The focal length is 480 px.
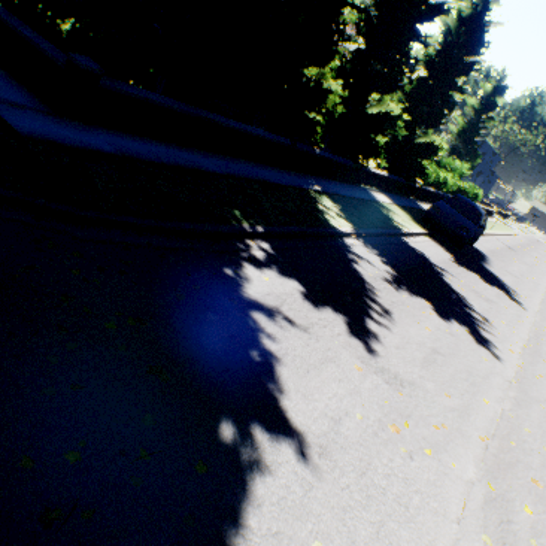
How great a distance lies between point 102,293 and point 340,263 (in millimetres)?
5217

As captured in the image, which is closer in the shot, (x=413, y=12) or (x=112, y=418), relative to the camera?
(x=112, y=418)

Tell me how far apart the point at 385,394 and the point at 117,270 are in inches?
124

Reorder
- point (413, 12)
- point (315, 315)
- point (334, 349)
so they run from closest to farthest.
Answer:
point (334, 349), point (315, 315), point (413, 12)

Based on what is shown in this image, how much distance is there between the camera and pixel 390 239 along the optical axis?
1293 centimetres

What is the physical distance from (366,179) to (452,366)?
12877 mm

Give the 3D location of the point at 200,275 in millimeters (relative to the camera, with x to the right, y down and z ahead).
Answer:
(-812, 29, 5594)

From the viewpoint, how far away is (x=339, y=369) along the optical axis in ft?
17.3

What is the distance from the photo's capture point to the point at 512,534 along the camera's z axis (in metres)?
4.16

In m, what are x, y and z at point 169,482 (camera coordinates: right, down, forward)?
(-0.62, 1.29, 3.00)

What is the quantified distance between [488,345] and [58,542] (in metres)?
8.21

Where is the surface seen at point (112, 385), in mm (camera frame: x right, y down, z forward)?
(-1114, 795, 3472)

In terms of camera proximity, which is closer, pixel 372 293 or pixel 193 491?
pixel 193 491

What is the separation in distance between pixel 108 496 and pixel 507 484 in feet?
13.5

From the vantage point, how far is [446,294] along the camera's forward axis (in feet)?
34.9

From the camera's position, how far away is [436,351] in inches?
283

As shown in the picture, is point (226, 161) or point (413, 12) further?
point (413, 12)

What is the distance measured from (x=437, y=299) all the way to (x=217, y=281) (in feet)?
19.5

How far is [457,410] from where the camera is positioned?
577 centimetres

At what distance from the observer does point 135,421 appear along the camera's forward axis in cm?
329

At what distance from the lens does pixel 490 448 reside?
17.5 ft

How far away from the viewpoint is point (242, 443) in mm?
3569

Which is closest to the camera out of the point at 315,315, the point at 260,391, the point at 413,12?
the point at 260,391
